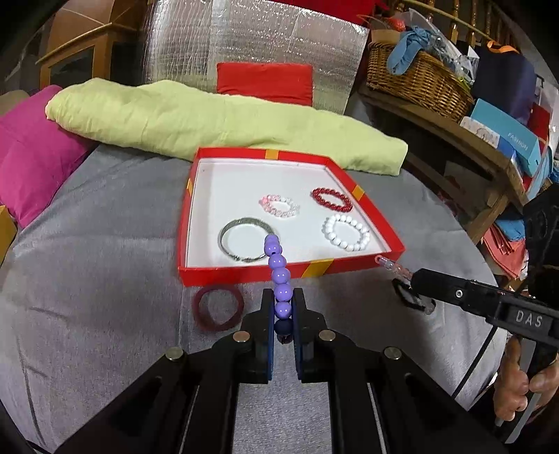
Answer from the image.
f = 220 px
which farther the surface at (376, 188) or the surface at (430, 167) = The surface at (430, 167).
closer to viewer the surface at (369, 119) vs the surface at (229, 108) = The surface at (229, 108).
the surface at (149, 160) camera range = 34.0 cm.
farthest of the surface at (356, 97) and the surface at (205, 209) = The surface at (356, 97).
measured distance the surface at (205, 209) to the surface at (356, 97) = 105.1 cm.
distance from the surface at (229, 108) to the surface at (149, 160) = 19.2 cm.
